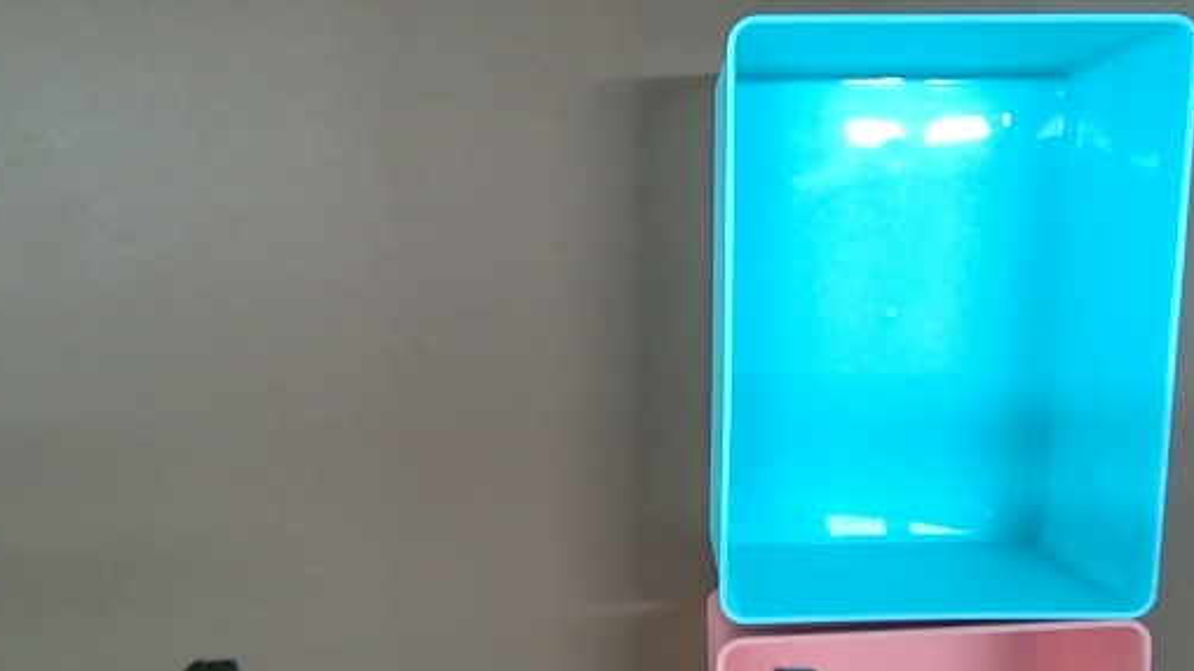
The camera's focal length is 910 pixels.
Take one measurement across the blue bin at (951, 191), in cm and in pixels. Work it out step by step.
Actual size ≈ 31.7 cm
Edge pixels: (950, 618), (957, 17)
Size in pixels = √((957 − 950)² + (618 − 17)²) = 601 px
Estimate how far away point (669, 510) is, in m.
0.587
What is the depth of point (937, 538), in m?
0.590
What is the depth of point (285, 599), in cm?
59.4
